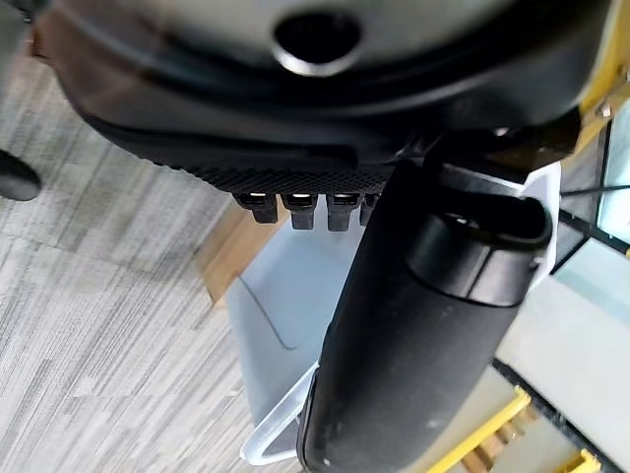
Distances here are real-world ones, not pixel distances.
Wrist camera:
| distance from point (102,350) to point (17,444) | 38.4 centimetres |
| distance camera to point (8,362) | 61.5 centimetres |
| range to point (377,337) | 6.0 centimetres |
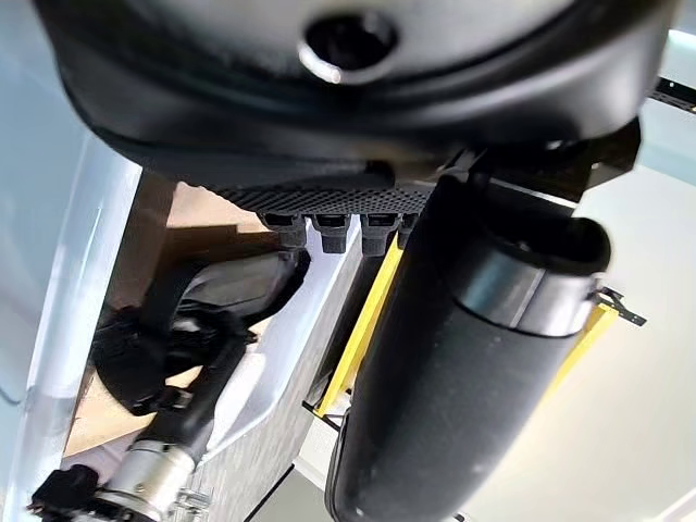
| distance from point (328,248) to point (10,243) | 22.9 centimetres |
| distance camera to point (440,459) | 7.4 centimetres |
| range to point (135,280) | 32.0 centimetres |
